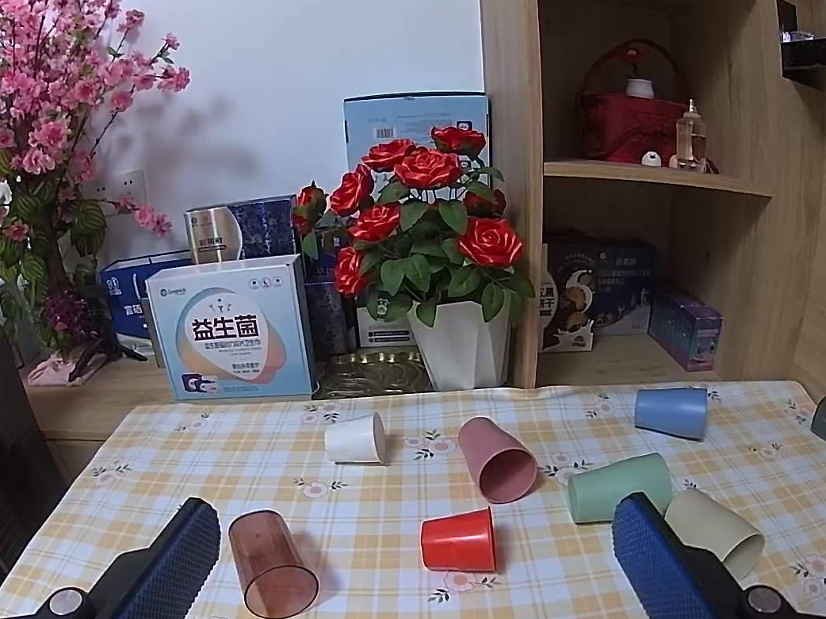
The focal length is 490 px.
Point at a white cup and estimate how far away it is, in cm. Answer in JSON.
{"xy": [352, 441], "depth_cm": 60.2}
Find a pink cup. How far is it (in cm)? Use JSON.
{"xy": [493, 448], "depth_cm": 53.1}
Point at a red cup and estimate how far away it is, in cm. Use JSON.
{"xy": [457, 542], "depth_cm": 43.2}
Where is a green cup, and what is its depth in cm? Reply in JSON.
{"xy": [594, 495], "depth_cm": 47.9}
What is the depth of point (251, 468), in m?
0.62
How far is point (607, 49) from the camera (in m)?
0.82
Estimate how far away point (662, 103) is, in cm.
73.0
